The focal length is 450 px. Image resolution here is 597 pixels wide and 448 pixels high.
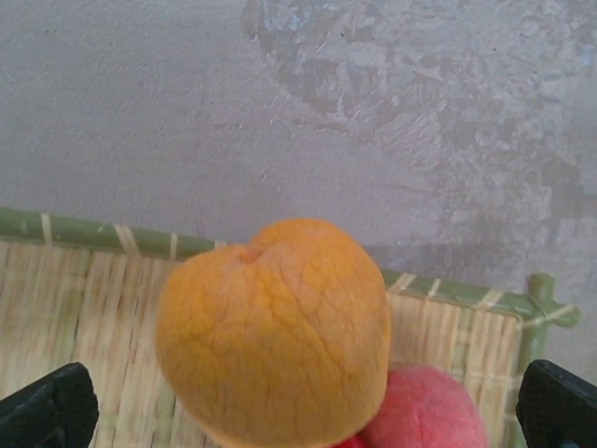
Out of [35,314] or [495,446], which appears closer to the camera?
[35,314]

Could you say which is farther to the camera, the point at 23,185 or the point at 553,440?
the point at 23,185

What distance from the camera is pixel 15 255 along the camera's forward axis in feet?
0.442

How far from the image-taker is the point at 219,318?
0.100 meters

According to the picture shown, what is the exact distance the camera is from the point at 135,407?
145 mm

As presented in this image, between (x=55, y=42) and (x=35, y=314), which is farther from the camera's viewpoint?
(x=55, y=42)

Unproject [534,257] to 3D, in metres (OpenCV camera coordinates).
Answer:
(0.105, 0.015, 0.199)

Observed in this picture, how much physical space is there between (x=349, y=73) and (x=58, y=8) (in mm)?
119

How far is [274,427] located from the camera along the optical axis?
0.337 ft

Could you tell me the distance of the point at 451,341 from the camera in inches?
6.53

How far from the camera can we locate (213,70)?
182mm

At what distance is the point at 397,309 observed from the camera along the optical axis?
166 mm

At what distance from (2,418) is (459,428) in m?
0.113

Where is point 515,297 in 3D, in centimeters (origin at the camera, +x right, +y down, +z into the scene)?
(7.9, 2.7, 16.3)

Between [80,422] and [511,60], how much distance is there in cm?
23.0

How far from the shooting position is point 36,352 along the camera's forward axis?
138 millimetres

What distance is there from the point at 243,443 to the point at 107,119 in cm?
12.6

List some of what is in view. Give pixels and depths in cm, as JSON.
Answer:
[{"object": "pink fruit", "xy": [429, 437], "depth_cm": 12.6}]
